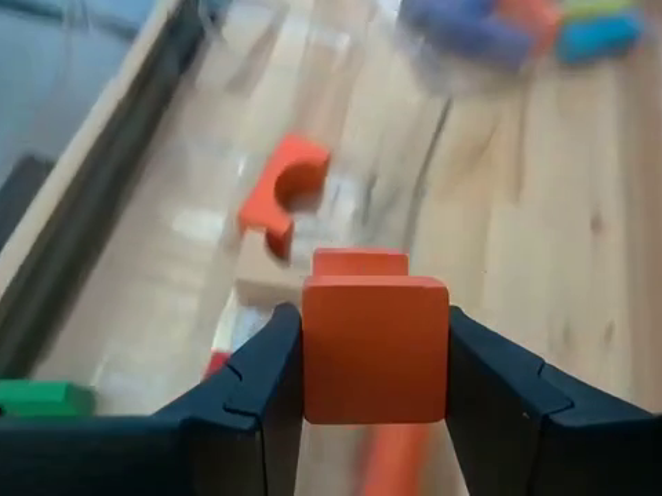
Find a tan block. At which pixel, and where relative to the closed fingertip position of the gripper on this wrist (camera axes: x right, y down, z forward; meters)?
(268,288), offset (-0.041, 0.001, 0.118)

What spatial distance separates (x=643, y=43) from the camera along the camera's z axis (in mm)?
388

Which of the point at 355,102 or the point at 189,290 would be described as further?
the point at 355,102

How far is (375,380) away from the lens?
0.293 feet

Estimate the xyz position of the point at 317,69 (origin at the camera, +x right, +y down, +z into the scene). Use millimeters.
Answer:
(-10, -132, 330)

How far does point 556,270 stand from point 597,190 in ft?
0.253

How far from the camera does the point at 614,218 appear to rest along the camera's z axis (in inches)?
12.04

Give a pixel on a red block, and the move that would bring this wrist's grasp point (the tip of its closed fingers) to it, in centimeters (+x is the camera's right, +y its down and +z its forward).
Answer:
(375, 346), offset (0.0, -0.1, -2.1)

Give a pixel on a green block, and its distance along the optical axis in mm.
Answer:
[43, 397], 192 mm

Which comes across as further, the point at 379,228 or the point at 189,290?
the point at 379,228

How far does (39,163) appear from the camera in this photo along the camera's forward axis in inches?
10.49

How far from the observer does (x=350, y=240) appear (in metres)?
0.274

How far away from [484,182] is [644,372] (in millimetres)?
149

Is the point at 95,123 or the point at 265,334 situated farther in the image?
the point at 95,123

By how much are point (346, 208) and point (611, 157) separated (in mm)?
206

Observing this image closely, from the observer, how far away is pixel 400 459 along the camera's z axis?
0.201 metres

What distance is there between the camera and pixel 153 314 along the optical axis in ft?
0.786

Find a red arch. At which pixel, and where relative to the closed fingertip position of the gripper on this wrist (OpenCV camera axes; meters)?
(283,177), offset (-0.036, -0.060, 0.142)

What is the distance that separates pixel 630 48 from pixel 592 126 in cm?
10.7

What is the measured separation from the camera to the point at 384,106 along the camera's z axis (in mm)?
323

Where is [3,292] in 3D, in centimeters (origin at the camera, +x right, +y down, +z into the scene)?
(-16.3, 2.2, 21.7)
